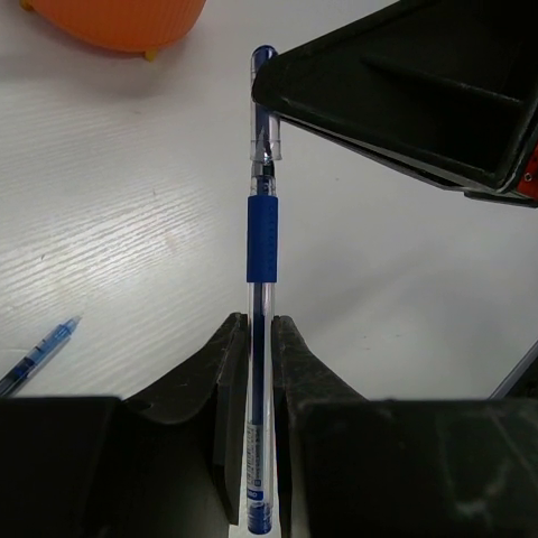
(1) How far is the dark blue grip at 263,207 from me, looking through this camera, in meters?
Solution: Estimated at 0.139 m.
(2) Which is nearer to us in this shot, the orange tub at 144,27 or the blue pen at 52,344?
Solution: The blue pen is closer.
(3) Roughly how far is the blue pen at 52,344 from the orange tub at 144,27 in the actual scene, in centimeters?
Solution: Best guess: 22.3 cm.
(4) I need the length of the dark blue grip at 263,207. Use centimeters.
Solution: I'd say 2.7 cm.
